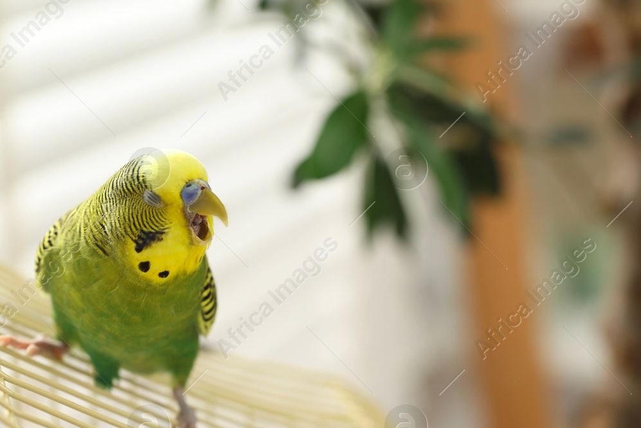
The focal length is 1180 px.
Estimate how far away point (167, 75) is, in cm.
89.6
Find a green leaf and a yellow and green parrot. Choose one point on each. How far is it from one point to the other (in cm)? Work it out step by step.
Green leaf: at (431, 153), depth: about 63.8 cm
Yellow and green parrot: at (135, 275), depth: about 44.1 cm
Difference across the image: about 15.4 cm
Depth difference = 63.8 - 44.1 = 19.7 cm
Straight-line distance = sqrt(difference across the image^2 + depth difference^2) = sqrt(15.4^2 + 19.7^2) = 25.0 cm
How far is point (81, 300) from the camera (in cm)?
45.6
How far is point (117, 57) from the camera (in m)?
0.83
